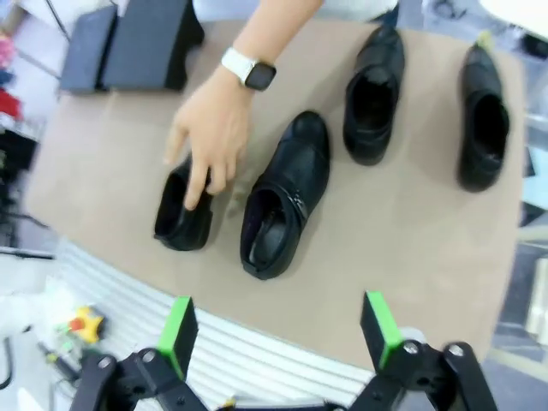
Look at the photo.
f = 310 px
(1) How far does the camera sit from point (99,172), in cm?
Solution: Roughly 64.4 centimeters.
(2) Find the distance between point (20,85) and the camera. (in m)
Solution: Roughly 2.687 meters.
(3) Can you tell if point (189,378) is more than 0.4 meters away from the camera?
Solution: Yes.
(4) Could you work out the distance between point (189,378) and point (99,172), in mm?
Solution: Roughly 529 millimeters.
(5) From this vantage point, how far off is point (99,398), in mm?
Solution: Roughly 66 millimeters.
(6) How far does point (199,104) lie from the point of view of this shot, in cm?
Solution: Roughly 35.4 centimeters.
